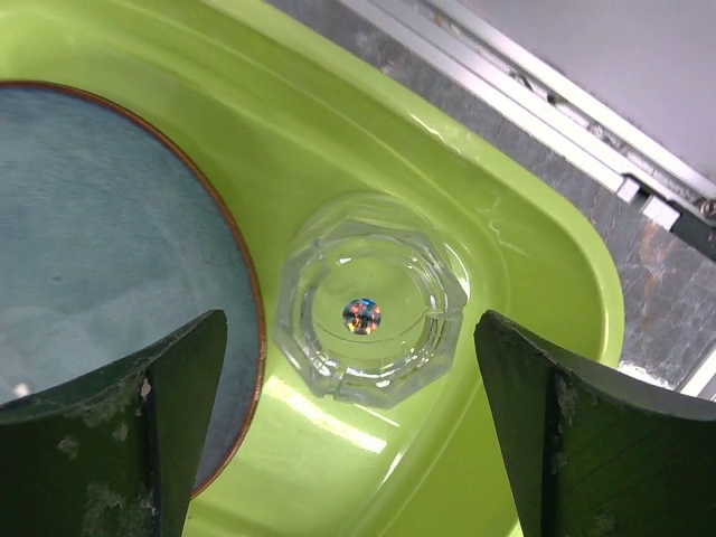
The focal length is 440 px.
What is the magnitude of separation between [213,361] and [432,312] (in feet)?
0.24

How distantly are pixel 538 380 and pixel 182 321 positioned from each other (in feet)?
0.54

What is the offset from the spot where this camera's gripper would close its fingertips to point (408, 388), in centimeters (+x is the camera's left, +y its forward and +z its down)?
(-2.1, 0.4, 2.4)

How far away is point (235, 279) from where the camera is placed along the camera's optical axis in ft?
0.61

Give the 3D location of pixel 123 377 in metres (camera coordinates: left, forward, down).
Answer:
(0.048, 0.090, 0.023)

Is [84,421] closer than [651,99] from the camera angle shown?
Yes

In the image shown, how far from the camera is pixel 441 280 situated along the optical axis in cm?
14.8

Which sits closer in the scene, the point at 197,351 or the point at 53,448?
the point at 53,448

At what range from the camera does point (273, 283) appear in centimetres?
23.6

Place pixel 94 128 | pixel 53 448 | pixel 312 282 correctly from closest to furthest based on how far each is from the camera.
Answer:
pixel 53 448
pixel 312 282
pixel 94 128

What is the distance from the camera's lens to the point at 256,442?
9.74 inches

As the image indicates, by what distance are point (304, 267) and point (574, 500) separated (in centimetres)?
9.7

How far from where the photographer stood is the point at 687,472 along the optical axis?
5.7 centimetres

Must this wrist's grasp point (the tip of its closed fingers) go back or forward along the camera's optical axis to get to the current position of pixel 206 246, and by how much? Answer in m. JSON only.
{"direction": "forward", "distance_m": 0.041}

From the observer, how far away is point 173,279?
0.20m

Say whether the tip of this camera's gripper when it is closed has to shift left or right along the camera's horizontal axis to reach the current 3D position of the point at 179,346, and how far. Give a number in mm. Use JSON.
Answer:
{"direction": "left", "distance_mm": 43}

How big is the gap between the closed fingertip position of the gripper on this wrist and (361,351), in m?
0.01

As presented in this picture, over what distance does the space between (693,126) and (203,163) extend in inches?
10.84

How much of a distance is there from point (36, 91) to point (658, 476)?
240mm

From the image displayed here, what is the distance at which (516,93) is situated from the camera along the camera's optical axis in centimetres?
24.8

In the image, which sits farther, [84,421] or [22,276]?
[22,276]

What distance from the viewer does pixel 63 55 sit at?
0.22m

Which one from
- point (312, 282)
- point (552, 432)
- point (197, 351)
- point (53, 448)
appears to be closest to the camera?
point (53, 448)

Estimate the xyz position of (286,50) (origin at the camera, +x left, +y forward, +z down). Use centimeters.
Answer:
(2.3, 14.7, -7.4)

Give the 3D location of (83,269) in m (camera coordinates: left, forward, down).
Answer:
(0.132, 0.211, 0.000)

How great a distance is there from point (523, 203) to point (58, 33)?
0.23 m

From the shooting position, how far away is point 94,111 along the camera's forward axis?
0.596 feet
